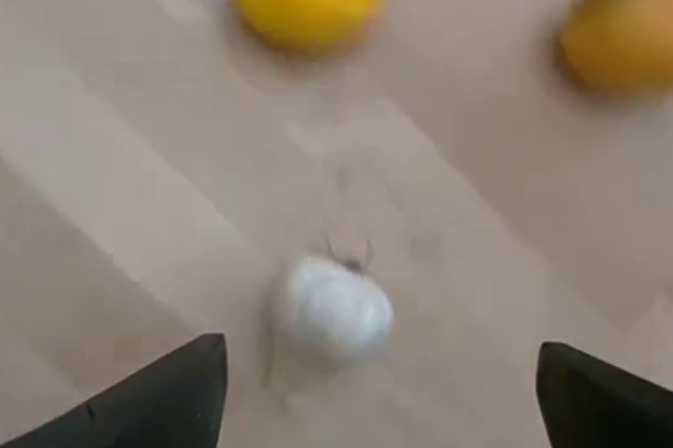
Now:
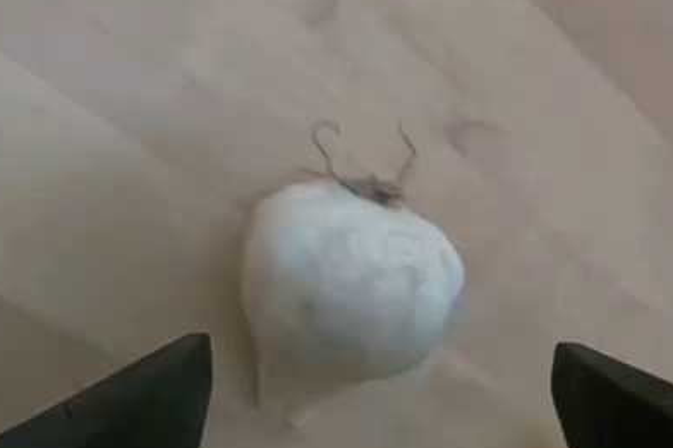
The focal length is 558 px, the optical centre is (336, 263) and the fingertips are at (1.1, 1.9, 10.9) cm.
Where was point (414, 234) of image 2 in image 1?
[365, 286]
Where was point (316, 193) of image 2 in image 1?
[317, 259]
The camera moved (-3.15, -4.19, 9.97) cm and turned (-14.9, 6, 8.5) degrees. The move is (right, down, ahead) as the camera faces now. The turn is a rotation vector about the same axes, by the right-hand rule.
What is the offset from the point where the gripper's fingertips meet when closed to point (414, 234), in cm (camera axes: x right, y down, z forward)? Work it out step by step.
Match in image 1: (365, 286)
Lens distortion: small
Without the rotation = (365, 286) rotated by (14.9, -6, -8.5) degrees = (299, 139)
Disparity in x = 299 − 414 = -115 px
Pixels from centre = 299 − 336 = -37 px
Depth = (focal length × move right − pixels from centre × move ahead) ÷ disparity = (558 × (-3.15) − (-37) × 9.97) ÷ (-115) = (-1757.7 − (-368.89)) ÷ (-115) = -1388.81 ÷ (-115) = 12.1 cm
Right of the camera = (x − centre x) × depth ÷ focal length = (414 − 336) × 12.1 ÷ 558 = 1.7 cm
Down from the camera = (y − centre y) × depth ÷ focal length = (234 − 263) × 12.1 ÷ 558 = -0.6 cm
From the fingertips = (right, down, depth) − fingertips = (1.7, -0.6, 12.1) − (1.1, 1.9, 10.9) = (0.6, -2.5, 1.2) cm
Between the fingers? no
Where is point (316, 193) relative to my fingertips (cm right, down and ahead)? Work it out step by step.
Match in image 1: (317, 259)
Lens distortion: small
Without the rotation = (317, 259) rotated by (14.9, -6, -8.5) degrees = (245, 117)
Disparity in y = 117 − 193 = -76 px
Pixels from centre = 117 − 263 = -146 px
Depth = (focal length × move down − pixels from centre × move ahead) ÷ disparity = (558 × (-4.19) − (-146) × 9.97) ÷ (-76) = (-2338.02 − (-1455.62)) ÷ (-76) = -882.4 ÷ (-76) = 11.6 cm
Right of the camera = (x − centre x) × depth ÷ focal length = (316 − 336) × 11.6 ÷ 558 = -0.4 cm
Down from the camera = (y − centre y) × depth ÷ focal length = (193 − 263) × 11.6 ÷ 558 = -1.5 cm
From the fingertips = (right, down, depth) − fingertips = (-0.4, -1.5, 11.6) − (1.1, 1.9, 10.9) = (-1.5, -3.4, 0.7) cm
Between the fingers? no
